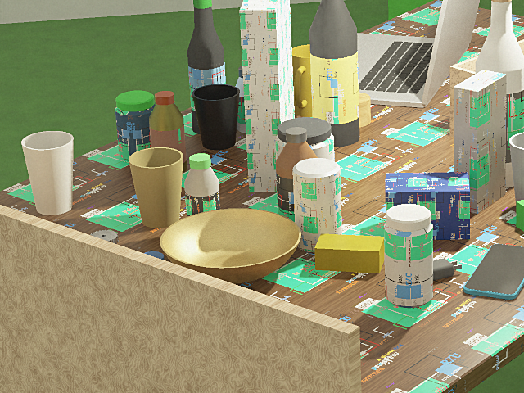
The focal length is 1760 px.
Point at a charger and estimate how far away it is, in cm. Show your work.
Location: (444, 268)
Endpoints: (444, 258), (448, 277)
Size in the image = √((448 − 444)² + (277 − 258)²) = 19 px
True size ≈ 2.8 cm
Depth = focal length × true size / size in the image = 1760 × 2.8 / 19 = 259.4 cm
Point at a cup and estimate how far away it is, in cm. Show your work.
Location: (157, 185)
Endpoints: (155, 147), (155, 228)
Size in the image = 228 − 147 = 81 px
True size ≈ 12.0 cm
Depth = focal length × true size / size in the image = 1760 × 12.0 / 81 = 260.7 cm
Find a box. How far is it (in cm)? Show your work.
Location: (481, 136)
Endpoints: (480, 71), (480, 211)
Size in the image = 211 − 71 = 140 px
True size ≈ 20.4 cm
Depth = focal length × true size / size in the image = 1760 × 20.4 / 140 = 256.5 cm
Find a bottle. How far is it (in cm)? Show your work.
Location: (167, 124)
Endpoints: (149, 133), (183, 130)
Size in the image = √((183 − 149)² + (133 − 130)²) = 34 px
True size ≈ 5.2 cm
Depth = focal length × true size / size in the image = 1760 × 5.2 / 34 = 269.2 cm
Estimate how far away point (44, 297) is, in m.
2.24
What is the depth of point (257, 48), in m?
2.59
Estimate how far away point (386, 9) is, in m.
5.92
